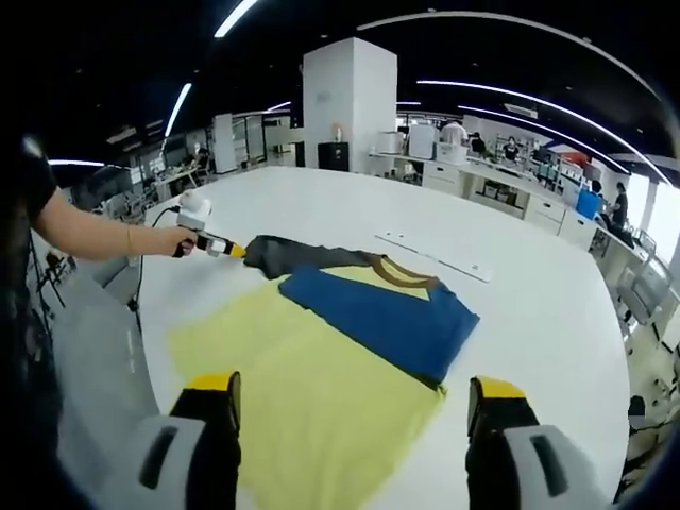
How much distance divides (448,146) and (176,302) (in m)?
2.362

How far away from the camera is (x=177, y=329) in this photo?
28.9 cm

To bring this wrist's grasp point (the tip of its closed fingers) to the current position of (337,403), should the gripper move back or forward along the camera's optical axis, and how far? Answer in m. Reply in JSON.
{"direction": "forward", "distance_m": 0.093}

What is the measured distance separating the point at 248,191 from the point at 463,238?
994mm

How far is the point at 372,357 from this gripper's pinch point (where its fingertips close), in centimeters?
15.5

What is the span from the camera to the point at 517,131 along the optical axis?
397.7 cm

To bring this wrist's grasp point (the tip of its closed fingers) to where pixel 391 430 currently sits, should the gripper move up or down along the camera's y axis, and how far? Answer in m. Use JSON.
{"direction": "down", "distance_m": 0.112}

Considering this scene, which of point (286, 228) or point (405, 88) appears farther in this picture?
point (405, 88)

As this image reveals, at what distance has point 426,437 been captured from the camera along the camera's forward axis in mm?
183

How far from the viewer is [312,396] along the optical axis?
22.7 centimetres

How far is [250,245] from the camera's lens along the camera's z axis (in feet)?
1.673

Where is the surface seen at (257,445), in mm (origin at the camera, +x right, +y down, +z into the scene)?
(-99, 184, 170)

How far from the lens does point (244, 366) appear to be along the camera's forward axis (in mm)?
253

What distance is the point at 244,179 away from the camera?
1.330 meters

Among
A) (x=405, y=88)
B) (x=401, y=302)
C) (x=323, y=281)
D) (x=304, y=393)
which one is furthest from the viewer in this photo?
(x=405, y=88)

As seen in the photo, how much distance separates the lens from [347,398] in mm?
225

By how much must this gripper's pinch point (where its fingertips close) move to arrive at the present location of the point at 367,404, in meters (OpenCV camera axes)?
(0.007, 0.092, 0.092)

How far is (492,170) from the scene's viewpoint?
7.622 feet

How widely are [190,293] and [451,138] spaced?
421.0cm

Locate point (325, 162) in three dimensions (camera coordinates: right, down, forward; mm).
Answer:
(-308, -1339, 2474)

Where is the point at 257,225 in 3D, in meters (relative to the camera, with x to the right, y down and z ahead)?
(-0.280, -0.140, 0.622)

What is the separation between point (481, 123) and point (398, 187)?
6.317 meters

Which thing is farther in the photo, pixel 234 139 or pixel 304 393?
pixel 234 139

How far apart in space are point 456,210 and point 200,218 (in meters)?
0.803

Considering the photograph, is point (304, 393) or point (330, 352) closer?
point (304, 393)

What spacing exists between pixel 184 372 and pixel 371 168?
291.4 centimetres

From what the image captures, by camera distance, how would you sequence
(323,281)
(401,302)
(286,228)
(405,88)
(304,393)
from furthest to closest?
(405,88)
(286,228)
(323,281)
(401,302)
(304,393)
